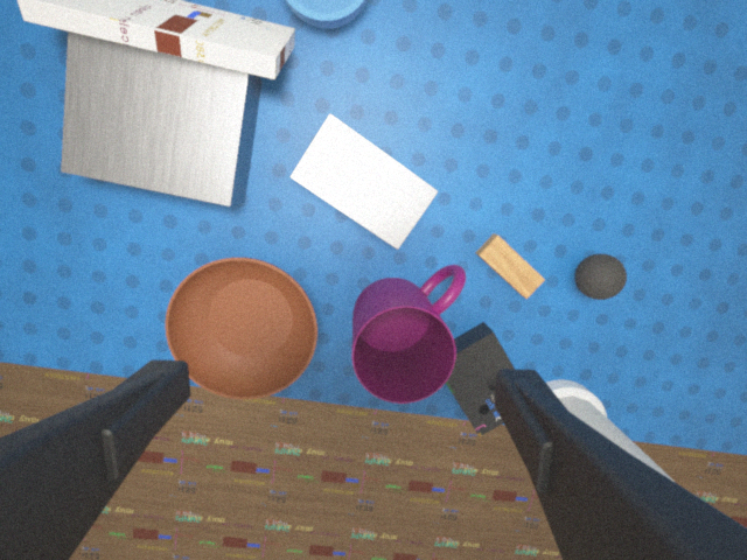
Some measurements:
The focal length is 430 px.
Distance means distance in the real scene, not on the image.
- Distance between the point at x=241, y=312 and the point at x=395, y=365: 0.15 meters
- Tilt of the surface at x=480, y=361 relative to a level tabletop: 0 degrees
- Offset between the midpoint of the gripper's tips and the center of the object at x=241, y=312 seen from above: 0.12 meters
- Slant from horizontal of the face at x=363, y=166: 0 degrees
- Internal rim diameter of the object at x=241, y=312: 0.13 meters
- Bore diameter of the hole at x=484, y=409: 0.01 meters
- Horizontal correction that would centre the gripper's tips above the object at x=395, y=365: 0.09 meters
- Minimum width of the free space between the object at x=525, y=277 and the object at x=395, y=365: 0.04 meters
